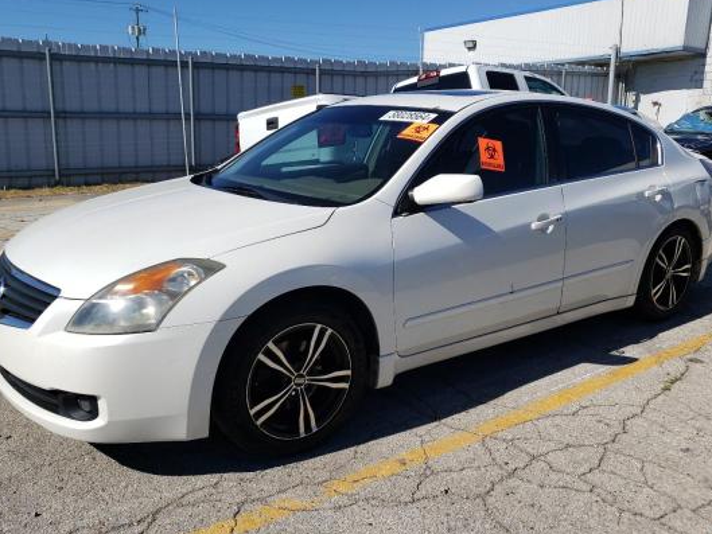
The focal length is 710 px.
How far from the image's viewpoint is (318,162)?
12.9 ft

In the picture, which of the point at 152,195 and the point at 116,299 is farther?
the point at 152,195

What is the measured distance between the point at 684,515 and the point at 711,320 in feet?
9.42

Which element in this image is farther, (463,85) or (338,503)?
(463,85)

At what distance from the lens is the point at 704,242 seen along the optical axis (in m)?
5.15

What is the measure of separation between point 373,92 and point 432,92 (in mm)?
13257

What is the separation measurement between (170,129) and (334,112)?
1098 centimetres

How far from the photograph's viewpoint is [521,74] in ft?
34.6

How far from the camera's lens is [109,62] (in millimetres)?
13678

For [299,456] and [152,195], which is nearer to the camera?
[299,456]

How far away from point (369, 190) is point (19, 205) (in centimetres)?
949

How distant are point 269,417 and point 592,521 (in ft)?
4.48

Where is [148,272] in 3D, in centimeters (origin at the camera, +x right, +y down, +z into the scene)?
(-82, 2, 281)

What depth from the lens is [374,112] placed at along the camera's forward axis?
164 inches

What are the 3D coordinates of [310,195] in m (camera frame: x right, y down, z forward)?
(-0.23, -0.35, 3.51)

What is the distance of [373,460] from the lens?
3.16 meters

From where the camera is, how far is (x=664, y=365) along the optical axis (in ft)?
14.3

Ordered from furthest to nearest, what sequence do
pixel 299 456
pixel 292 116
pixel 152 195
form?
pixel 292 116, pixel 152 195, pixel 299 456

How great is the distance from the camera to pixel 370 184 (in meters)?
3.49

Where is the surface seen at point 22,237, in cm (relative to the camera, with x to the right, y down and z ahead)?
(-163, -14, 349)

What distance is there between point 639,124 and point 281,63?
38.8 feet

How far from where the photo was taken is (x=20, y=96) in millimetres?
12871

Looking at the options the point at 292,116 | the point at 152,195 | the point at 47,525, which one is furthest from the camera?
the point at 292,116
